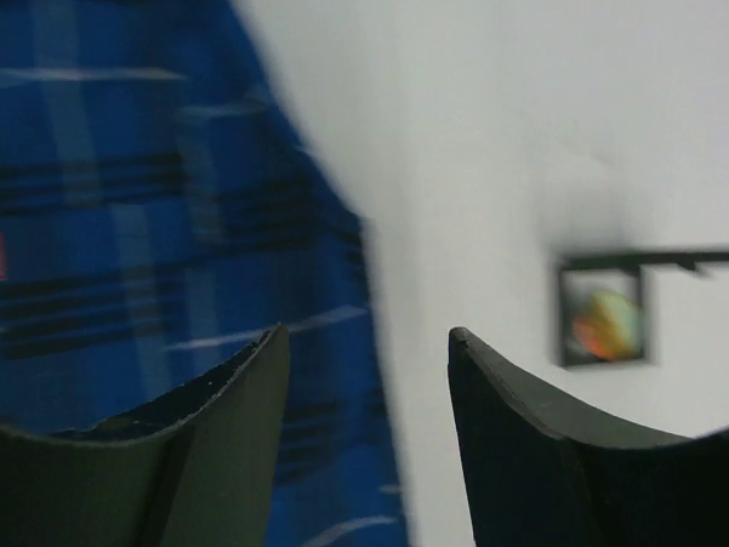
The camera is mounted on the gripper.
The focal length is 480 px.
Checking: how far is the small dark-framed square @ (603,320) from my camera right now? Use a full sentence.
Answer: From the viewpoint of this photo, the small dark-framed square @ (603,320) is 0.318 m away.
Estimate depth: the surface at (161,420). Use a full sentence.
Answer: From the viewpoint of this photo, the surface at (161,420) is 0.077 m away.
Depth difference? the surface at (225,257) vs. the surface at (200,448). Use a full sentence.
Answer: The surface at (225,257) is farther from the camera than the surface at (200,448) by 0.195 m.
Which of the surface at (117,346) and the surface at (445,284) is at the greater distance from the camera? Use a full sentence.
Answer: Between the surface at (117,346) and the surface at (445,284), the object deeper in the scene is the surface at (445,284).
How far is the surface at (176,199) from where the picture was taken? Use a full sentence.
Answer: The distance from the camera to the surface at (176,199) is 0.266 m.
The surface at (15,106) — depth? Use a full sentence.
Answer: The distance between the lens and the surface at (15,106) is 0.248 m.
